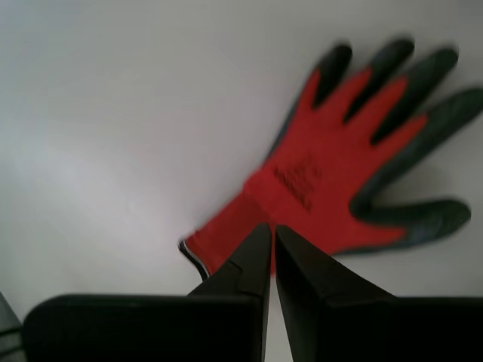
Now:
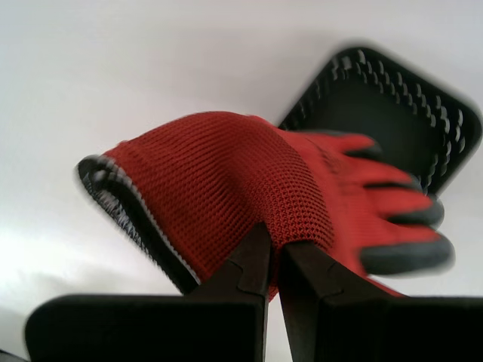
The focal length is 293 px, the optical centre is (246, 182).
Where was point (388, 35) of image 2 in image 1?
out of view
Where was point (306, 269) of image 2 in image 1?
on the gripper
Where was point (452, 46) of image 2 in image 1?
out of view
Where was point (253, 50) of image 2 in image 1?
out of view
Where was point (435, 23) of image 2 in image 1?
out of view
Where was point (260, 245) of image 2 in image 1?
on the gripper
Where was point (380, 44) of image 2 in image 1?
out of view
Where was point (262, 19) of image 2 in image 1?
out of view
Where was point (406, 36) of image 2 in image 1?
out of view
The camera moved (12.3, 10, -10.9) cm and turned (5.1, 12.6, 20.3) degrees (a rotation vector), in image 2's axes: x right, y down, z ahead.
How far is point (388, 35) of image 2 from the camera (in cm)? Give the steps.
In image 1: out of view, so can't triangulate
Depth by eye ~ 29.6 cm
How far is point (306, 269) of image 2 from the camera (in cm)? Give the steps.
In image 1: it moves with the camera, so can't triangulate
Depth by eye ~ 6.9 cm
